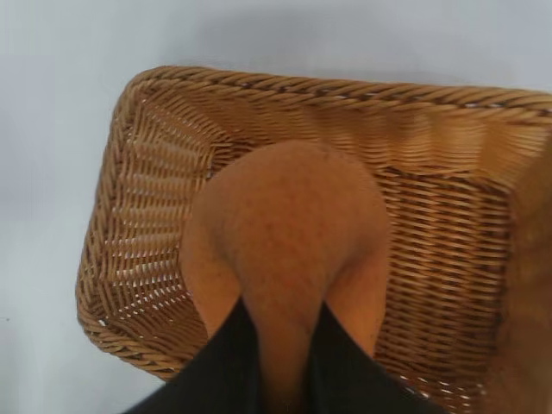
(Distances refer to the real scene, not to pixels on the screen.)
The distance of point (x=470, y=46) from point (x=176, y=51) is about 24.3 cm.
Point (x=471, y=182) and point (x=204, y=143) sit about 19.9 cm from each other.
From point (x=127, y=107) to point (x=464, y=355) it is 27.1 cm.
